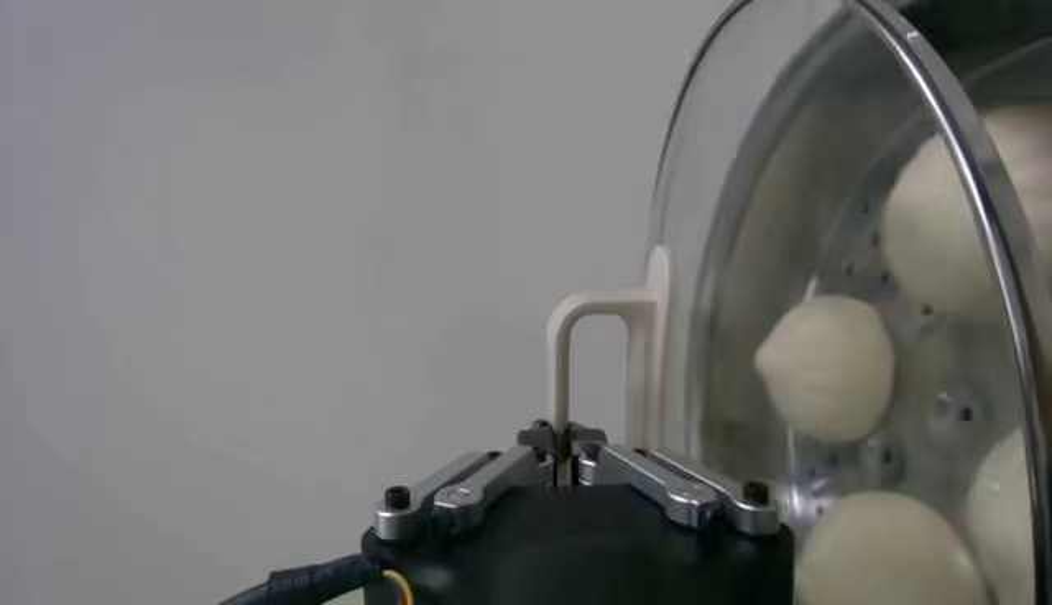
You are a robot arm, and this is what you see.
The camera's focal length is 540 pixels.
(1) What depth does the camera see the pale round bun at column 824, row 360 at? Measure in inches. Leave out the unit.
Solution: 10.5
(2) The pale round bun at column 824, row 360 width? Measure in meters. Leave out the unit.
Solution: 0.064
